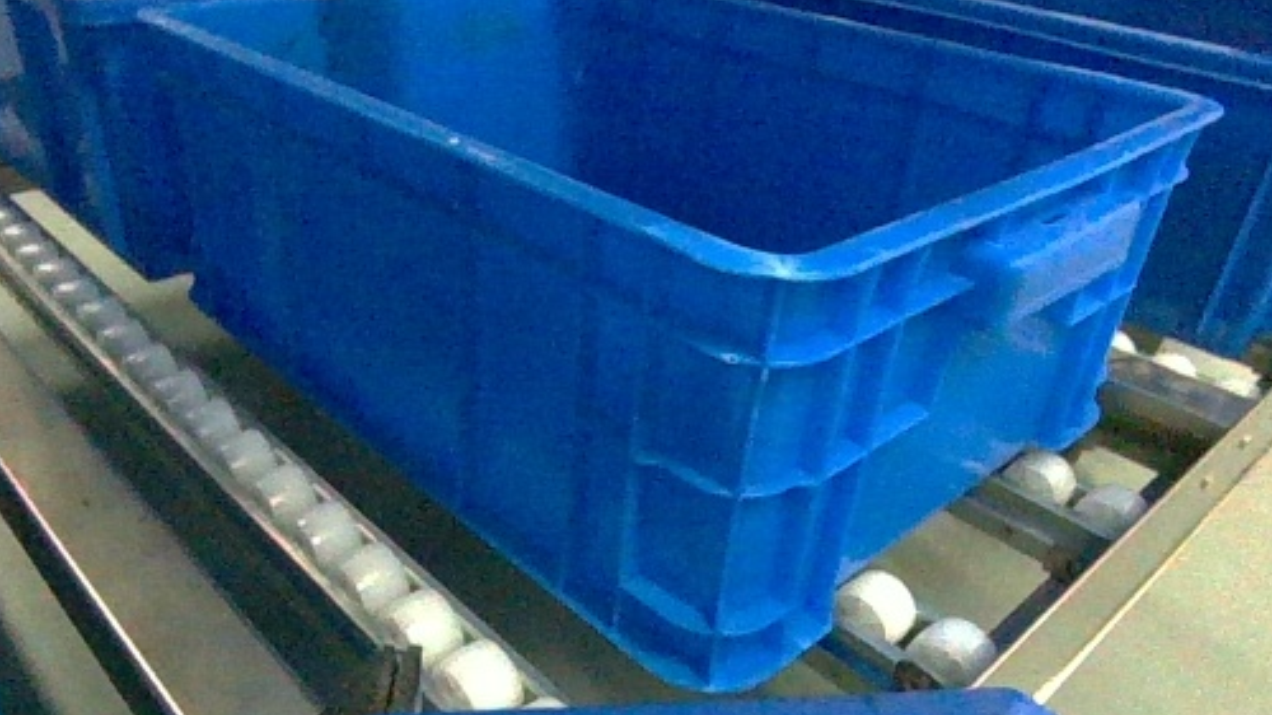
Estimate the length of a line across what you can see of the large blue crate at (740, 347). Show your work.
True size ≈ 47.8 cm
Edges: (197, 232), (1090, 422)
Size in the image = √((1090 − 197)² + (422 − 232)²) = 913 px
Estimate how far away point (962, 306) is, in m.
0.35
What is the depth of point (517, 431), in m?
0.39
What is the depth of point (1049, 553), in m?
0.50
